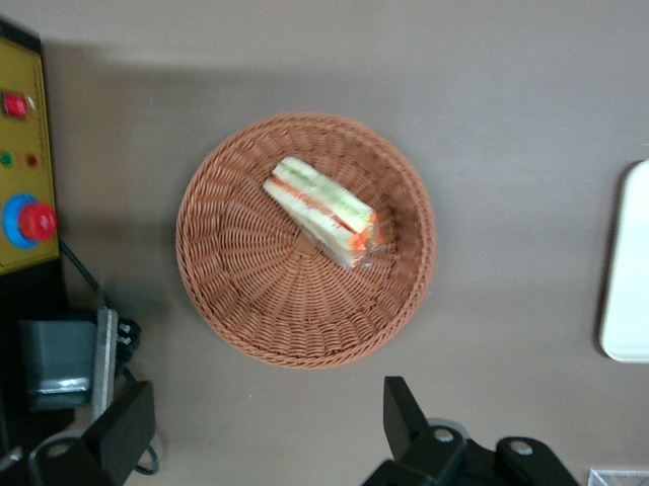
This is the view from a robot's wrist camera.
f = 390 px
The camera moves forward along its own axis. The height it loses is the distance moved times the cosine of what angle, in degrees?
9°
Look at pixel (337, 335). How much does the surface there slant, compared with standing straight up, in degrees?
31°
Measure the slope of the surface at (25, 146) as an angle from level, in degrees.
87°
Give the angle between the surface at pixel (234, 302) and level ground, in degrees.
55°
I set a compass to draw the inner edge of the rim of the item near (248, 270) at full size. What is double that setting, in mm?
273 mm
